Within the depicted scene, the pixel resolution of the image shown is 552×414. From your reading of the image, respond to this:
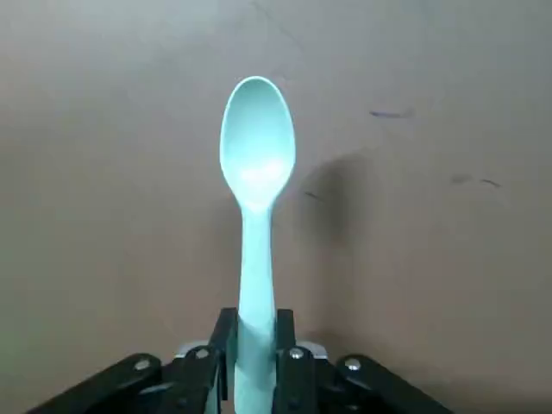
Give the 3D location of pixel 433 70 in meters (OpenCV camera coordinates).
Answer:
(0.077, -0.068, 0.163)

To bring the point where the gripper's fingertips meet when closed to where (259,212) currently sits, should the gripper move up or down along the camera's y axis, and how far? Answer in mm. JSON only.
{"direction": "up", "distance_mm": 53}

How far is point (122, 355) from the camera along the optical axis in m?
0.231

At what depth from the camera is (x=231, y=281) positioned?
0.203 metres

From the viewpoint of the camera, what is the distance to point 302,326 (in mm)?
193

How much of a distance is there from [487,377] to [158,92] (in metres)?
0.242

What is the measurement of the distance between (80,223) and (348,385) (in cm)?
20.9

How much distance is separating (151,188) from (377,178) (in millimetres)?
137

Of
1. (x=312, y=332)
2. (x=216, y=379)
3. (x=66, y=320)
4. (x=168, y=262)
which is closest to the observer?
(x=216, y=379)

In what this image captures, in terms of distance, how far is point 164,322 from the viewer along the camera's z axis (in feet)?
0.717

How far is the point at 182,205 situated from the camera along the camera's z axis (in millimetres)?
207

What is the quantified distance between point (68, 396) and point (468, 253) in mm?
173

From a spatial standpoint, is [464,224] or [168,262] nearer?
[464,224]

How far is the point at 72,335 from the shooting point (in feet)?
0.791

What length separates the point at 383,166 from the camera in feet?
0.569

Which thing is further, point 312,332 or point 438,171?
point 312,332

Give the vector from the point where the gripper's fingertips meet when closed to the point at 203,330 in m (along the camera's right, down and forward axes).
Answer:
(-0.038, 0.023, 0.056)

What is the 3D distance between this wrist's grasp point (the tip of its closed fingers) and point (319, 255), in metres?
0.053

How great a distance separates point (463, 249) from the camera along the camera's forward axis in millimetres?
167

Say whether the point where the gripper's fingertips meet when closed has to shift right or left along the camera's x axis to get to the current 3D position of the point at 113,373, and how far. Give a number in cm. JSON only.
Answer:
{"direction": "left", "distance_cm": 4.0}

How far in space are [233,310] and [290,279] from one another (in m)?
0.054

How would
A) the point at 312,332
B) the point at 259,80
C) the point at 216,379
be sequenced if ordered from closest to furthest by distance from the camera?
the point at 216,379 → the point at 259,80 → the point at 312,332

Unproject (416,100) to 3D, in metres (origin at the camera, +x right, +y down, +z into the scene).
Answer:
(0.070, -0.054, 0.166)

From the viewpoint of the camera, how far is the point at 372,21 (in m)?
0.168

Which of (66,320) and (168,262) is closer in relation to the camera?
(168,262)

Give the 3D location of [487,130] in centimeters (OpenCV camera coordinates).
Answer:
(10.1, -3.7, 15.9)

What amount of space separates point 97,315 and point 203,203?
11.7 cm
